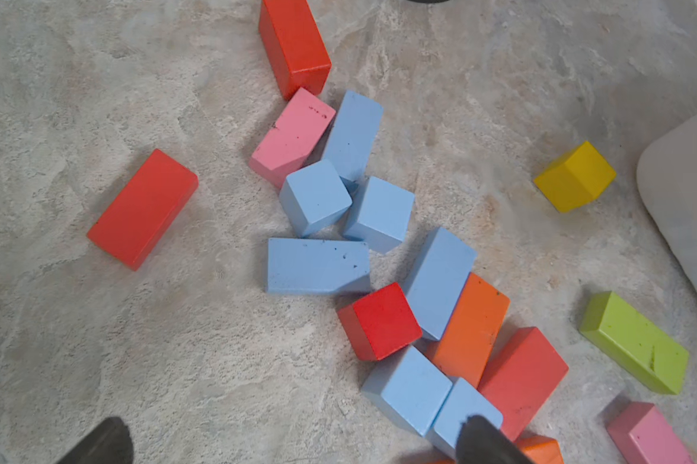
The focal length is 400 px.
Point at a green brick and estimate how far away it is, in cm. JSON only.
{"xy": [623, 333], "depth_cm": 24.1}
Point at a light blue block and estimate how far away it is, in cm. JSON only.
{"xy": [405, 387], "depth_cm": 19.3}
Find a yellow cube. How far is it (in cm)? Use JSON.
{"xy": [579, 176], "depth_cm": 25.4}
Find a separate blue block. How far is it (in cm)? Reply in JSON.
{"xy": [464, 402], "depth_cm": 19.7}
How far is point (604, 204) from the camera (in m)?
0.29
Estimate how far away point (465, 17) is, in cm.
31.8
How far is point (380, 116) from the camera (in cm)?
25.7
